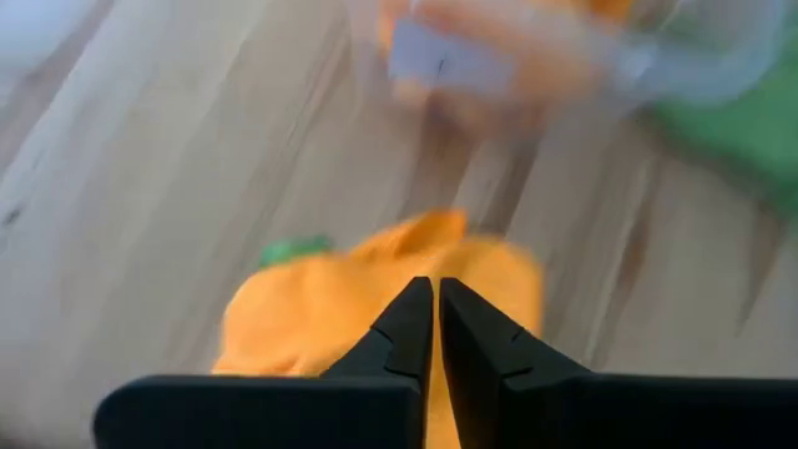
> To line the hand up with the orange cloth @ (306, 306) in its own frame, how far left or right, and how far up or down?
left: 0.063 m, then down: 0.060 m
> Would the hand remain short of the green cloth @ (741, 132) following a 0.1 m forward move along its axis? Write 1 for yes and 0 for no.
1
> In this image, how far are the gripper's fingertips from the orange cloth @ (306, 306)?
about 0.129 m
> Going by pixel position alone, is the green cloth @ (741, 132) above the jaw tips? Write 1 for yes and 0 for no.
1
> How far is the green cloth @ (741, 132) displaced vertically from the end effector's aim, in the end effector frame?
up: 0.021 m
